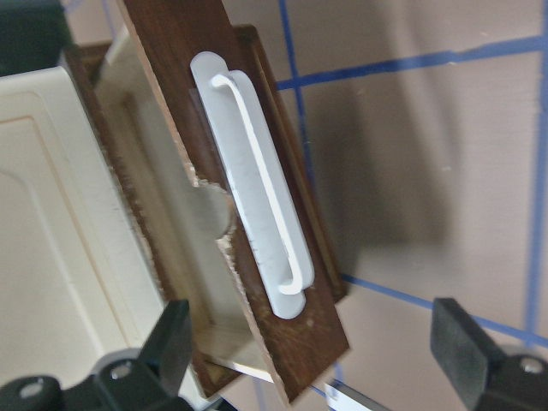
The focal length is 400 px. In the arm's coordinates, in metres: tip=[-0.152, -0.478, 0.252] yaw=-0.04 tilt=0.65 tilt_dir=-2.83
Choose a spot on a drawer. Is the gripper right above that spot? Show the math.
Drawer: pixel (145, 109)
Going straight down, the gripper lands at: (460, 159)
Offset right in the picture ≈ -0.252 m
Offset up in the picture ≈ 0.033 m
Picture right, in the arm's axes = (cos(yaw), sin(yaw)) = (cos(-0.04), sin(-0.04)) = (0.999, -0.040)
Picture up, in the arm's axes = (-sin(yaw), cos(yaw)) = (0.040, 0.999)
Move = offset right × picture right + offset up × picture up = -0.252 × (0.999, -0.040) + 0.033 × (0.040, 0.999) = (-0.250, 0.043) m
New position = tip + move = (-0.152, -0.478) + (-0.250, 0.043) = (-0.402, -0.435) m
Length of the move = √((-0.250)² + 0.043²) = 0.254 m
Lined up (within 0.02 m)? 0.254 ≥ 0.02, so no
